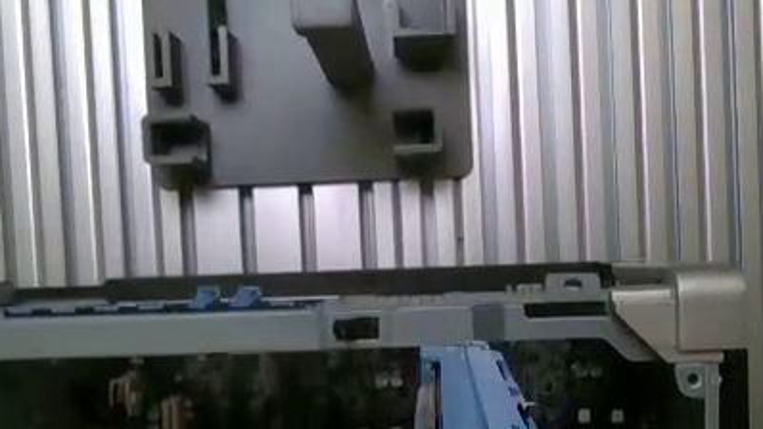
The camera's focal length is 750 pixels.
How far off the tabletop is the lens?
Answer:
~0.493 m
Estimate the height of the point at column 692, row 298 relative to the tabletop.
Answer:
~0.172 m
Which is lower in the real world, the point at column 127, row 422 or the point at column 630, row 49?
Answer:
the point at column 630, row 49
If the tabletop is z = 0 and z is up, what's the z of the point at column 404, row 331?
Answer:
~0.171 m
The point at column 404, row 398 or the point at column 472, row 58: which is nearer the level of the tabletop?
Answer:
the point at column 472, row 58
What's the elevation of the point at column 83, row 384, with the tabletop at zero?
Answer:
~0.062 m
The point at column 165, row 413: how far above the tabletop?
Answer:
~0.030 m
